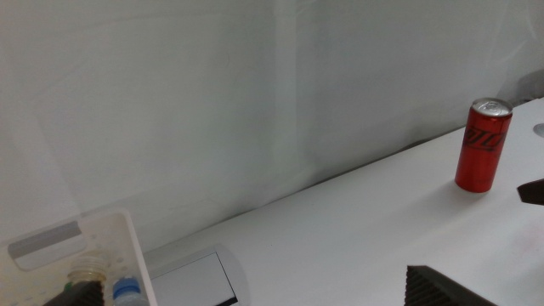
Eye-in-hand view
<question>How long is the red can at its longest point? (Unit: centimeters)</question>
<answer>about 13.6 cm</answer>
